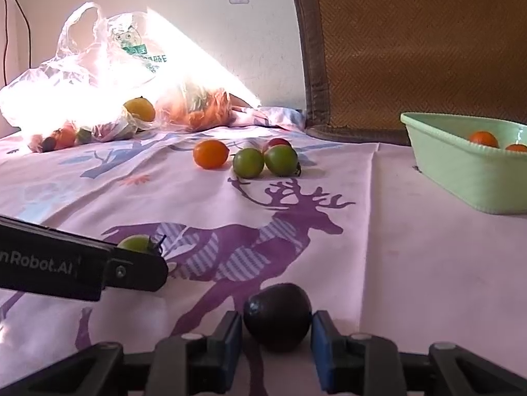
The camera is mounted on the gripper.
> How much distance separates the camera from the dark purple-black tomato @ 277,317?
13.8 centimeters
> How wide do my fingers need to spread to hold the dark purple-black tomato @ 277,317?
2.5 centimeters
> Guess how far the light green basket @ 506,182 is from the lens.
24.4 centimeters
